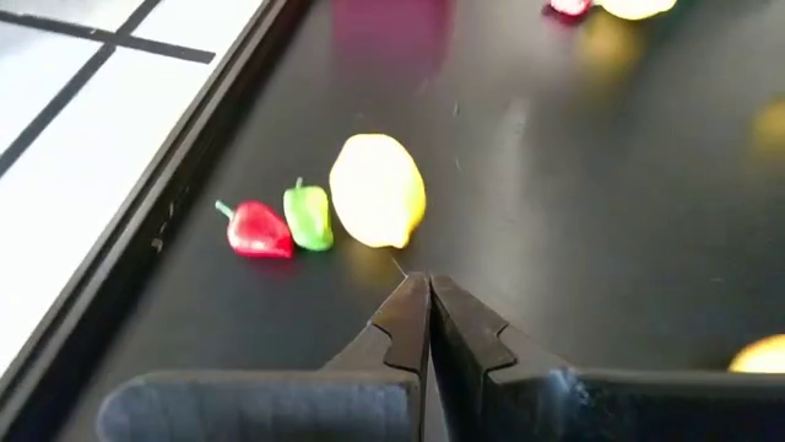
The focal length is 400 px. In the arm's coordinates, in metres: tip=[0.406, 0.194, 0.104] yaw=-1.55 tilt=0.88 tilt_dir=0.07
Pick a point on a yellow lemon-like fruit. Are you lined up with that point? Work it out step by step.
Yellow lemon-like fruit: pixel (377, 186)
Where the gripper would land if it went straight down: (428, 369)
Offset right in the image: about -0.023 m
Offset up in the image: about 0.082 m
Image right, in the arm's axes = (cos(yaw), sin(yaw)) = (cos(-1.55), sin(-1.55)) = (0.021, -1.000)
Image up, in the arm's axes = (-sin(yaw), cos(yaw)) = (1.000, 0.021)
Move = offset right * image right + offset up * image up = -0.023 * (0.021, -1.000) + 0.082 * (1.000, 0.021) = (0.082, 0.025) m
Target = tip + move = (0.406, 0.194) + (0.082, 0.025) = (0.488, 0.219) m
Length of the move = sqrt(0.082^2 + 0.025^2) = 0.086 m
Lined up (within 0.02 m)? 0.086 >= 0.02, so no
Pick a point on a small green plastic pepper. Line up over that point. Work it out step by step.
Small green plastic pepper: pixel (307, 204)
Where the gripper would land if it went straight down: (428, 369)
Offset right in the image: about -0.065 m
Offset up in the image: about 0.084 m
Image right, in the arm's axes = (cos(yaw), sin(yaw)) = (cos(-1.55), sin(-1.55)) = (0.021, -1.000)
Image up, in the arm's axes = (-sin(yaw), cos(yaw)) = (1.000, 0.021)
Move = offset right * image right + offset up * image up = -0.065 * (0.021, -1.000) + 0.084 * (1.000, 0.021) = (0.083, 0.067) m
Target = tip + move = (0.406, 0.194) + (0.083, 0.067) = (0.489, 0.261) m
Length of the move = sqrt(0.083^2 + 0.067^2) = 0.107 m
Lined up before the move (within 0.02 m)? 0.107 >= 0.02, so no
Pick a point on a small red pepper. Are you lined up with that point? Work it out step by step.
Small red pepper: pixel (258, 231)
Where the gripper would land if it went straight down: (428, 369)
Offset right in the image: about -0.092 m
Offset up in the image: about 0.069 m
Image right, in the arm's axes = (cos(yaw), sin(yaw)) = (cos(-1.55), sin(-1.55)) = (0.021, -1.000)
Image up, in the arm's axes = (-sin(yaw), cos(yaw)) = (1.000, 0.021)
Move = offset right * image right + offset up * image up = -0.092 * (0.021, -1.000) + 0.069 * (1.000, 0.021) = (0.067, 0.093) m
Target = tip + move = (0.406, 0.194) + (0.067, 0.093) = (0.473, 0.287) m
Length of the move = sqrt(0.067^2 + 0.093^2) = 0.115 m
Lined up (within 0.02 m)? 0.115 >= 0.02, so no
